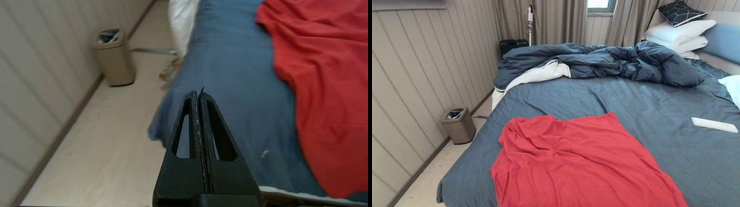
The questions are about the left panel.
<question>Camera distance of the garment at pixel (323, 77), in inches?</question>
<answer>The garment at pixel (323, 77) appears at a camera distance of 12.5 inches.</answer>
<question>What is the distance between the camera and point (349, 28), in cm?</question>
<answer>The camera sees point (349, 28) at a depth of 36.8 centimetres.</answer>
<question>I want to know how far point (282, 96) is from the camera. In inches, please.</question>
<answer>The distance between the lens and point (282, 96) is 13.1 inches.</answer>
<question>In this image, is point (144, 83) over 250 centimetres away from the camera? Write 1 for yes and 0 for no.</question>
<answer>0</answer>
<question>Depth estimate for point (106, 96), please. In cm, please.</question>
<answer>The distance between the lens and point (106, 96) is 124.2 centimetres.</answer>
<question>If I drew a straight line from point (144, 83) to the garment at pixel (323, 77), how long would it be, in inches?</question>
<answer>The distance separating point (144, 83) and the garment at pixel (323, 77) is roughly 42.6 inches.</answer>
